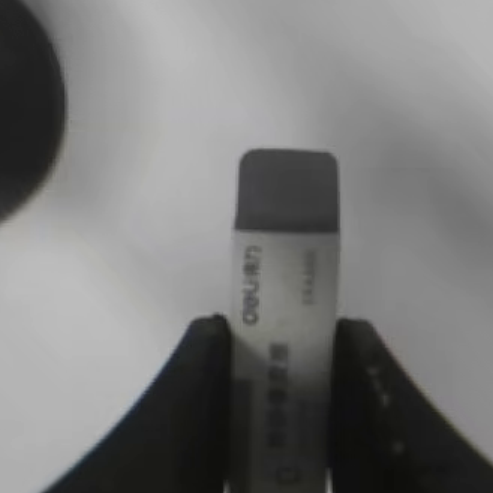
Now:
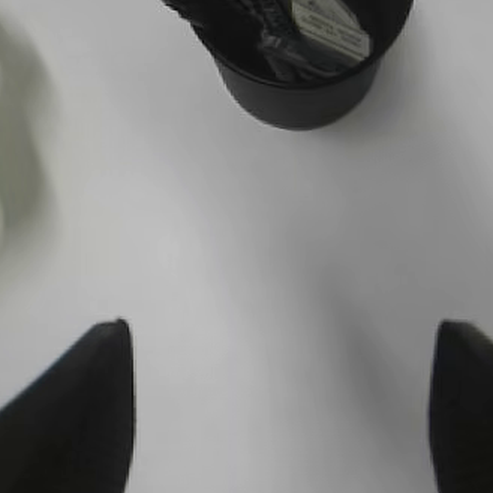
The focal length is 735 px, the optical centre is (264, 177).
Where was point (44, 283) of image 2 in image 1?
out of view
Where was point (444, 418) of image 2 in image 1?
on the gripper
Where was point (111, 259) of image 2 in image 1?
out of view
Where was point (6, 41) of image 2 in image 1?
out of view
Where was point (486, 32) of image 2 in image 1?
[238, 23]
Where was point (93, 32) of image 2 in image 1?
out of view
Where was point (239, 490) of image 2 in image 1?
out of view
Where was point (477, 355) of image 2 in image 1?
on the gripper
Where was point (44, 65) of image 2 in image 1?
out of view
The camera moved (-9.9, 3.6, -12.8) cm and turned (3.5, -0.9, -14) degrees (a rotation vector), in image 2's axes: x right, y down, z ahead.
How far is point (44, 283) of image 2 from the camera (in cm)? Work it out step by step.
Same point in image 1: out of view, so can't triangulate
Depth ≈ 34.5 cm
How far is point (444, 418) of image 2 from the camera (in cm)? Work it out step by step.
Same point in image 1: it moves with the camera, so can't triangulate
Depth ≈ 11.1 cm
